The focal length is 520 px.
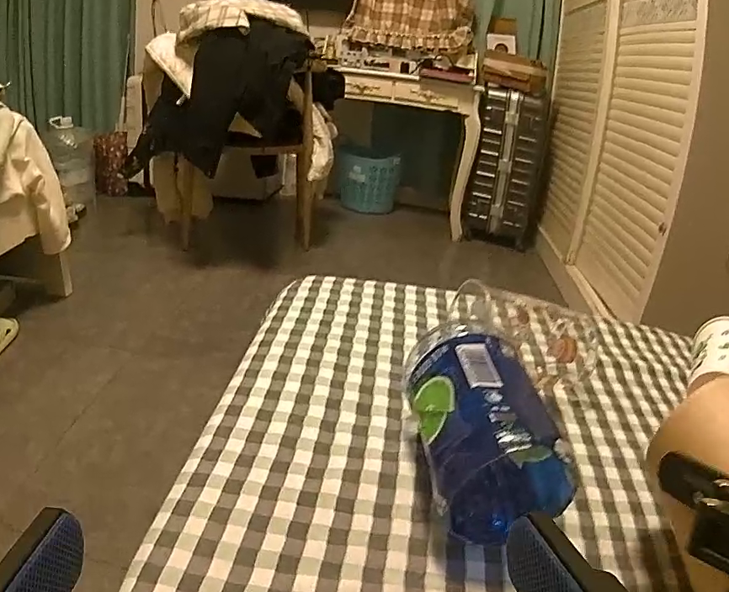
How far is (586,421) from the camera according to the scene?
327mm

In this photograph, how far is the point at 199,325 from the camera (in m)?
1.391

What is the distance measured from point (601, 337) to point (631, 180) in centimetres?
123.1

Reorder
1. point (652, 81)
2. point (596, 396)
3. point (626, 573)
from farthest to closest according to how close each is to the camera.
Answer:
point (652, 81) → point (596, 396) → point (626, 573)

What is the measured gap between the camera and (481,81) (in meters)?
2.133

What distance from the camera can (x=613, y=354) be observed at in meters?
0.415

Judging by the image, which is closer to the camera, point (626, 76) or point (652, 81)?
point (652, 81)

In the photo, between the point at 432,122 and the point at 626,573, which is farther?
the point at 432,122

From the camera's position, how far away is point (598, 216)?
5.668 feet

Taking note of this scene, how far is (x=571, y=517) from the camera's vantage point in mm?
244

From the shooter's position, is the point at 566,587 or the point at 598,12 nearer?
the point at 566,587

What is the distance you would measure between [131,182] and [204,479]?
2.556 meters

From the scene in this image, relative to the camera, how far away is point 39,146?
1.200 m

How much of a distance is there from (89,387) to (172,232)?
107.3 cm

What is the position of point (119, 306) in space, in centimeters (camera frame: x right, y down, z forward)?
(-73.2, 1.8, 143.4)

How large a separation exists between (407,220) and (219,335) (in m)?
1.354

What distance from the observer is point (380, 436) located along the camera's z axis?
0.290 m

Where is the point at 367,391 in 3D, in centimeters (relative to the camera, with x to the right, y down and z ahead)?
(0.2, 6.1, 32.8)

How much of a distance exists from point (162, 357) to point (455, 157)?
1.741 meters

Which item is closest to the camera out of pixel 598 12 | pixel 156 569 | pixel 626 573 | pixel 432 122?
pixel 156 569

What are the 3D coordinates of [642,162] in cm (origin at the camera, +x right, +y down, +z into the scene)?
(83.4, -41.7, 135.4)

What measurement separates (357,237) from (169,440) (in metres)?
1.381

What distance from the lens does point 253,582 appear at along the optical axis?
0.189 meters
